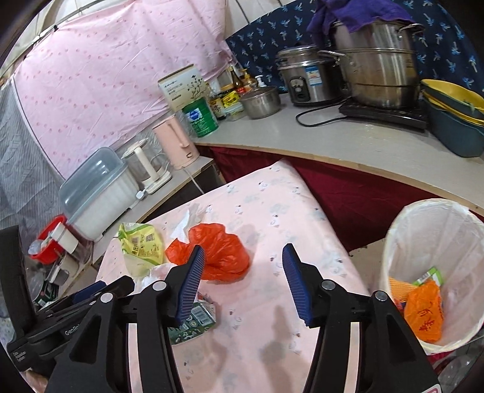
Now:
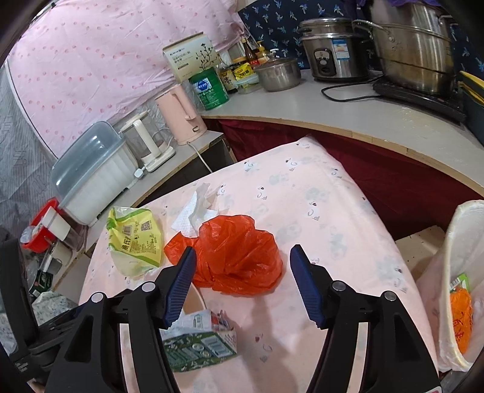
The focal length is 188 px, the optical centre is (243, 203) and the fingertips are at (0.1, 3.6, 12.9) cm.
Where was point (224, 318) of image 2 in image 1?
[206, 296]
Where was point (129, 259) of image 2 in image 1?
[138, 262]
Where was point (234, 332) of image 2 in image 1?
[213, 306]
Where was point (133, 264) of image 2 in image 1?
[140, 266]
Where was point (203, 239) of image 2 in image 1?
[191, 238]
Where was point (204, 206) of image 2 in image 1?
[195, 221]
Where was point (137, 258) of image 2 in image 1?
[144, 260]
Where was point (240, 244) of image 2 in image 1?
[214, 242]
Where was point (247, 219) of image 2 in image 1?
[219, 225]
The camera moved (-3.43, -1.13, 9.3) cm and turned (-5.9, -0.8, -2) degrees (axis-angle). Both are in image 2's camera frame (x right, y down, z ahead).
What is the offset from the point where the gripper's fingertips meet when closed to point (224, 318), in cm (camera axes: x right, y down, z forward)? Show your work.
Same point in image 1: (206, 296)
Lens distortion: significant, but it mostly cancels in the depth
Corrected for the turn = (206, 296) rotated by (5.9, 0.8, 2) degrees = (208, 272)
Parallax in y = 272 - 318 = -46 px
Pixels from centre = 272 - 203 = 69 px
Depth = (focal length * move down - pixels from centre * move ahead) / parallax = (188 * (-1.13) - 69 * 9.3) / (-46) = (-212.44 - 641.7) / (-46) = -854.14 / (-46) = 18.6 cm
Right of the camera ~ -2.2 cm
Down from the camera ~ 13.3 cm
From the fingertips = (right, down, depth) - fingertips = (-2.2, 13.3, 18.6) - (0.1, 3.6, 12.9) = (-2.3, 9.7, 5.7) cm
Would the fingertips close on that exact spot? no
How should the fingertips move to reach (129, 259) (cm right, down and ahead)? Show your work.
Same point in image 1: (138, 262)
Lens distortion: significant, but it mostly cancels in the depth
Corrected for the turn = (138, 262) rotated by (5.9, 0.8, 2) degrees = (142, 237)
Parallax in y = 237 - 259 = -22 px
Pixels from centre = 237 - 203 = 34 px
Depth = (focal length * move down - pixels from centre * move ahead) / parallax = (188 * (-1.13) - 34 * 9.3) / (-22) = (-212.44 - 316.2) / (-22) = -528.64 / (-22) = 24.0 cm
Right of the camera ~ -17.3 cm
Down from the camera ~ 8.6 cm
From the fingertips = (right, down, depth) - fingertips = (-17.3, 8.6, 24.0) - (0.1, 3.6, 12.9) = (-17.4, 5.0, 11.1) cm
Would the fingertips close on that exact spot? no
